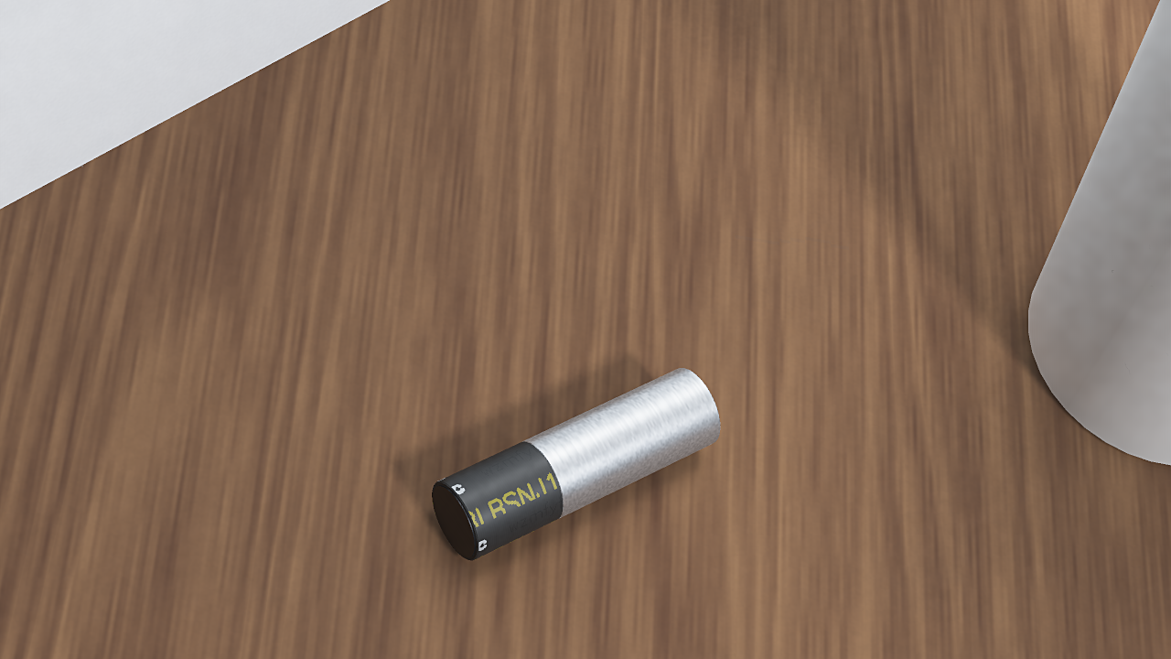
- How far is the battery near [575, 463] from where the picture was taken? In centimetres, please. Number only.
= 43.2
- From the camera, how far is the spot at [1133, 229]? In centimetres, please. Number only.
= 43.0
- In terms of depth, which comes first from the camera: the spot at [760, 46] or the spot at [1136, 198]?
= spot at [1136, 198]
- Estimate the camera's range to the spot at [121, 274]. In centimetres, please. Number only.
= 45.0
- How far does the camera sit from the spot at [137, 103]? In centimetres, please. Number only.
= 45.7
